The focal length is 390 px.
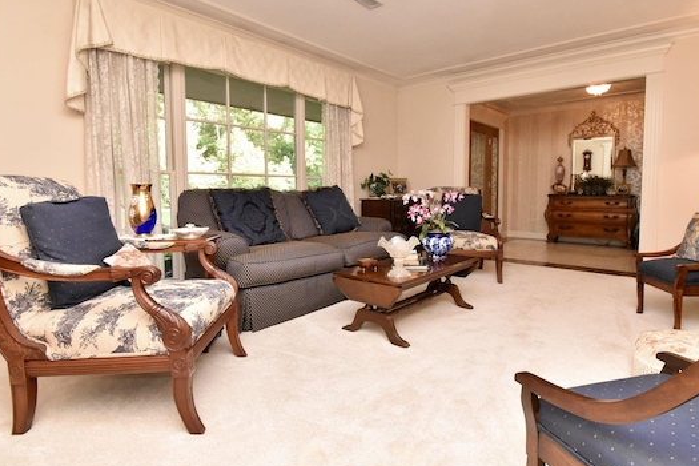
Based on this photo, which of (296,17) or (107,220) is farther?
(296,17)

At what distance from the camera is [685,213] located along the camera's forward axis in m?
3.74

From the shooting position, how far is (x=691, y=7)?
3102mm

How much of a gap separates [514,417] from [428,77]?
15.4 feet

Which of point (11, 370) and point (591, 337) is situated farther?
point (591, 337)

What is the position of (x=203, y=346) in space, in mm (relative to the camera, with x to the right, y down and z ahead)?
(-619, 482, 1729)

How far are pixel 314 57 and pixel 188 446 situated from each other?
4.08m

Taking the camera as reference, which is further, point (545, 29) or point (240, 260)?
point (545, 29)

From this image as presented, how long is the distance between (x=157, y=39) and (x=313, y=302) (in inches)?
96.1

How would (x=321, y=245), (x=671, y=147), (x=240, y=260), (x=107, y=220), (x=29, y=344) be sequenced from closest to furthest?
(x=29, y=344), (x=107, y=220), (x=240, y=260), (x=321, y=245), (x=671, y=147)

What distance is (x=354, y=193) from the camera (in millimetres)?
5117

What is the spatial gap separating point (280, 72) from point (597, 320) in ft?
11.9

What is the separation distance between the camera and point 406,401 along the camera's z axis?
68.2 inches

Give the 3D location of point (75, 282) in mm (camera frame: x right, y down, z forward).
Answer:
(-1138, 204, 1708)

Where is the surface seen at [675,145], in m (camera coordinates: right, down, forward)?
(3.29, -0.88, 3.73)

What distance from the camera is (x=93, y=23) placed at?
282 centimetres

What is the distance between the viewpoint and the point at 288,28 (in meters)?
3.71

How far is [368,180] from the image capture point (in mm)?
5239

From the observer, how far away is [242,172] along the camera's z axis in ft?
13.2

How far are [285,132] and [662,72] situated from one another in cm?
396

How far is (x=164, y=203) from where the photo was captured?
3455mm

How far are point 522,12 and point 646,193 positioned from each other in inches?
90.4

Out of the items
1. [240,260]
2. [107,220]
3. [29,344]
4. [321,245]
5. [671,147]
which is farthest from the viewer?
[671,147]
